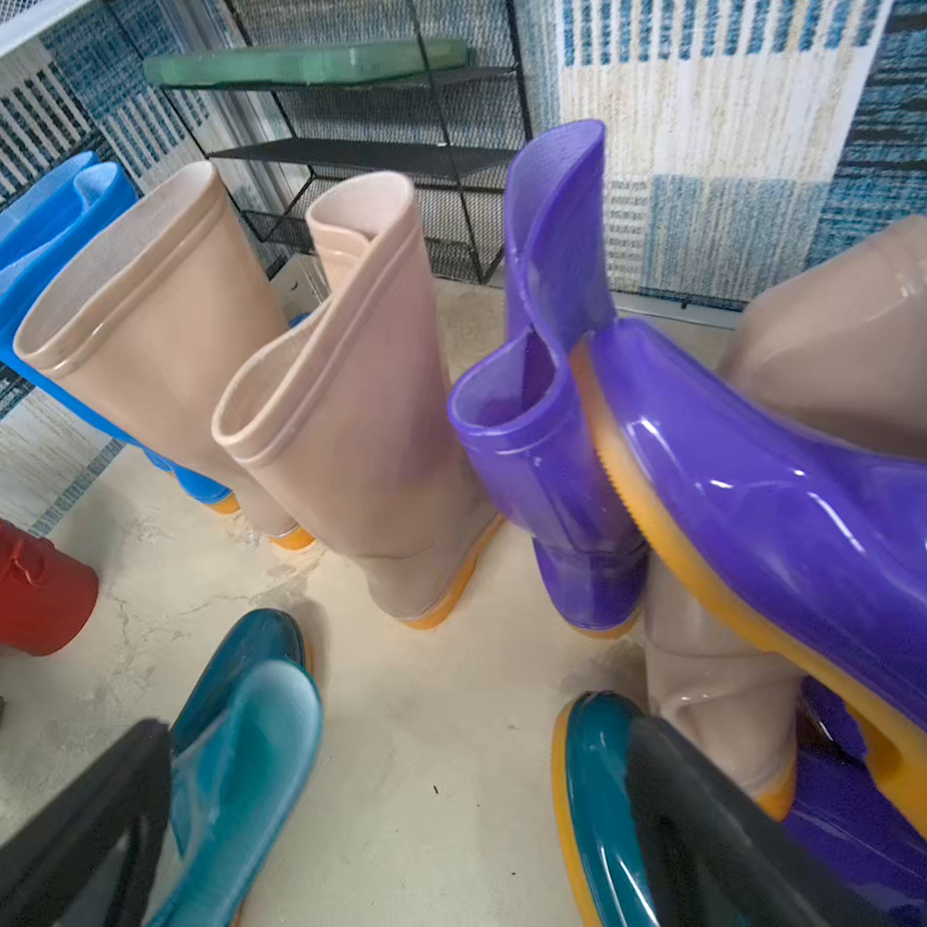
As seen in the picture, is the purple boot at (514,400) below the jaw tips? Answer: no
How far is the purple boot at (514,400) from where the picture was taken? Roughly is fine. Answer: 18 cm
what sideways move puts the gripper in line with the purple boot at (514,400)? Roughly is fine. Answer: 4 cm right
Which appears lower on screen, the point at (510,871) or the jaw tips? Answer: the point at (510,871)
